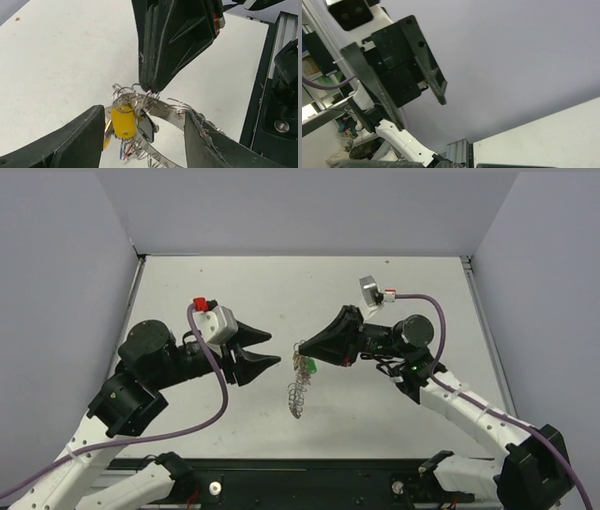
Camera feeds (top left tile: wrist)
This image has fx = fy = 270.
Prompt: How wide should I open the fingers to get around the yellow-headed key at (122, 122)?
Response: 1.8 cm.

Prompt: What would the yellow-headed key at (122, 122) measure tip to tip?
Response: 2.8 cm.

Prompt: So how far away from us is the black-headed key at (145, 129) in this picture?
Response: 21.9 cm.

